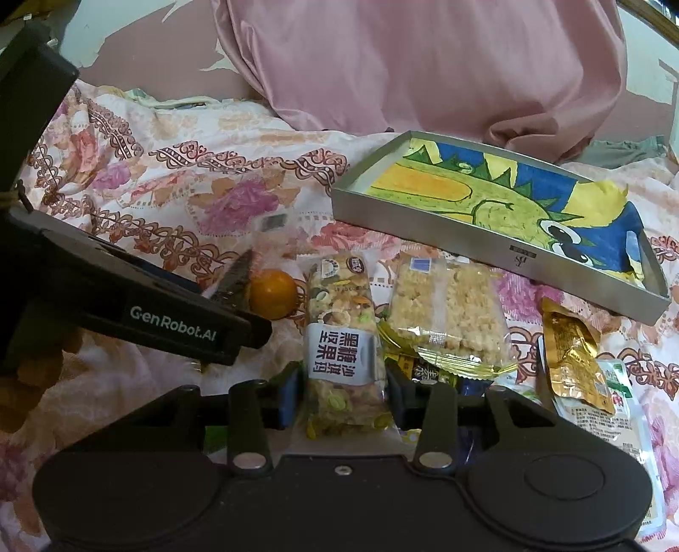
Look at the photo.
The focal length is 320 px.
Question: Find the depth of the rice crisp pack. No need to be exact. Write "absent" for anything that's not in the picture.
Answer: 7 inches

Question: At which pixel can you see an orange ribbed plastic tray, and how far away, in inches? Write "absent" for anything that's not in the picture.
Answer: absent

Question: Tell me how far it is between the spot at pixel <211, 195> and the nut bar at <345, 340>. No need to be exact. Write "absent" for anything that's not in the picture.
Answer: 10 inches

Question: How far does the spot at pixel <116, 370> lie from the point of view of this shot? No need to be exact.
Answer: 6 inches

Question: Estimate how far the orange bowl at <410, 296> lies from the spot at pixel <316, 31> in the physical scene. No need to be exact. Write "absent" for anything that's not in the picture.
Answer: absent

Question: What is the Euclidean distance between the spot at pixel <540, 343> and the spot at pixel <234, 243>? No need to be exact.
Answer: 10 inches

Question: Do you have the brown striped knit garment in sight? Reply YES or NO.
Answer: NO

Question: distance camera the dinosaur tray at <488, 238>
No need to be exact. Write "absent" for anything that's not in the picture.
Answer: 10 inches

